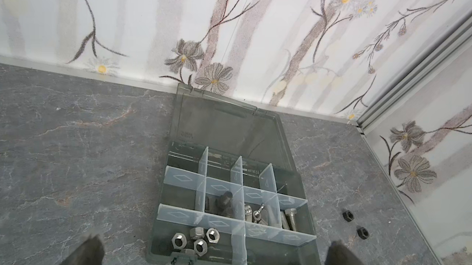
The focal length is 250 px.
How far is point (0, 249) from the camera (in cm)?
32.6
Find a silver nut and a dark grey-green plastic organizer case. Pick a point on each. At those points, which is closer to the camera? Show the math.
Silver nut: pixel (212, 233), depth ≈ 43.0 cm
Dark grey-green plastic organizer case: pixel (234, 140), depth ≈ 59.8 cm
Comparison: 43.0 < 59.8
Closer: silver nut
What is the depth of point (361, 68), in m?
0.75
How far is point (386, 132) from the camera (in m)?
0.84
